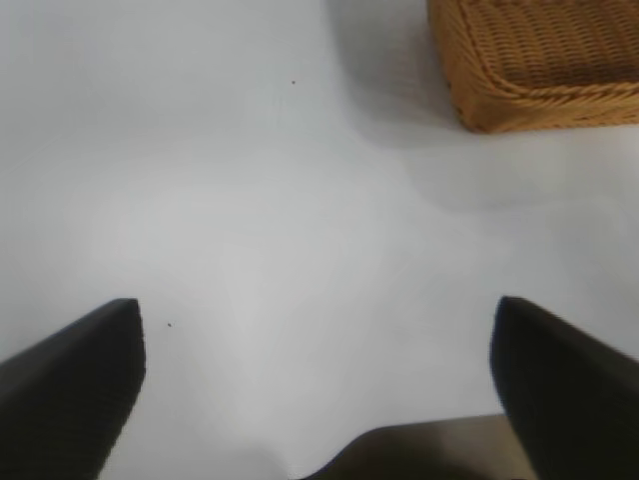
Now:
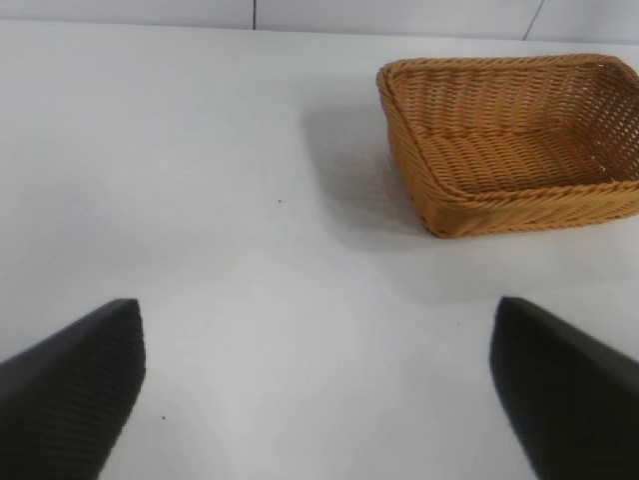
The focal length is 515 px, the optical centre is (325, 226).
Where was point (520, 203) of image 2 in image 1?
[581, 102]
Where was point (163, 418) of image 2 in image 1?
[169, 325]
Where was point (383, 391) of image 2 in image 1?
[400, 302]
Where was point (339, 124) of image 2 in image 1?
out of view
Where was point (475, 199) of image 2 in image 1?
[529, 96]
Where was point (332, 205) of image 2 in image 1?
[355, 87]
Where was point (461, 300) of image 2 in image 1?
[492, 206]
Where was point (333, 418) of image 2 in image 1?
[347, 329]
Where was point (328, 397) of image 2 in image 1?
[342, 307]
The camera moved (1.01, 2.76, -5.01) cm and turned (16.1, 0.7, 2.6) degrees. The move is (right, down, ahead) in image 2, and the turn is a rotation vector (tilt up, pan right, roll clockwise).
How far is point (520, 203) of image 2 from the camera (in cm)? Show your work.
In image 1: (581, 102)
Lens distortion: small
Without the rotation = (581, 102) rotated by (-16.1, -0.7, -2.6) degrees = (563, 238)
Shift in x = 563 − 520 = 43 px
Pixels from centre = 563 − 325 = 238 px
Depth = (focal length × move right − pixels from centre × move ahead) ÷ shift = (515 × 1.01 − 238 × (-5.01)) ÷ 43 = (520.15 − (-1192.38)) ÷ 43 = 1712.53 ÷ 43 = 39.8 cm
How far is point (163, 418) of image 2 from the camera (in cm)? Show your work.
In image 1: (169, 325)
Lens distortion: small
Without the rotation = (169, 325) rotated by (-16.1, -0.7, -2.6) degrees = (154, 497)
Shift in y = 497 − 418 = 79 px
Pixels from centre = 497 − 226 = 271 px
Depth = (focal length × move down − pixels from centre × move ahead) ÷ shift = (515 × 2.76 − 271 × (-5.01)) ÷ 79 = (1421.4 − (-1357.71)) ÷ 79 = 2779.11 ÷ 79 = 35.2 cm
